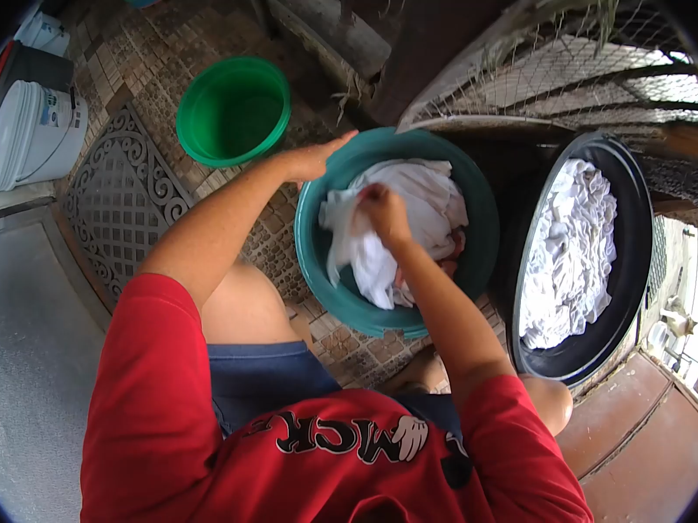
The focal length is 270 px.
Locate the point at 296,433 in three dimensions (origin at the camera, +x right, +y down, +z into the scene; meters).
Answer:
(-0.044, 0.144, 0.189)

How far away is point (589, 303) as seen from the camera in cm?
49.5

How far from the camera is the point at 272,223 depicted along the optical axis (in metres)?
0.54

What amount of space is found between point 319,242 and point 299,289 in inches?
5.05

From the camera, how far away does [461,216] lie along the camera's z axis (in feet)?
1.66

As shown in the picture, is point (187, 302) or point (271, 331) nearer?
point (187, 302)

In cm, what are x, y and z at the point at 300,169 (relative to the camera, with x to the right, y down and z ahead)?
(-6.1, -11.8, 32.5)

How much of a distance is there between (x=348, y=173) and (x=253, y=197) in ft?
0.90

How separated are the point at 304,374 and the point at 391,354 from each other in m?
0.35

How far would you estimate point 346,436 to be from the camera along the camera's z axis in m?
0.19

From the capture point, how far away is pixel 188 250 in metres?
0.19

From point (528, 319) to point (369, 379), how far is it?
41.7cm

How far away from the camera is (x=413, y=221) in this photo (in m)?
0.51

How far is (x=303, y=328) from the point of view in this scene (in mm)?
571

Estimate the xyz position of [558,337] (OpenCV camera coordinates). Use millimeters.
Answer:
(531, 184, 504)

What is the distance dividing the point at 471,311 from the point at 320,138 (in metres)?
0.42

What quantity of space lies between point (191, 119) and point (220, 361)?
39.7cm

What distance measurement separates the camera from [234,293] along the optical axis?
10.94 inches

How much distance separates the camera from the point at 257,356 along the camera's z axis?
283 millimetres
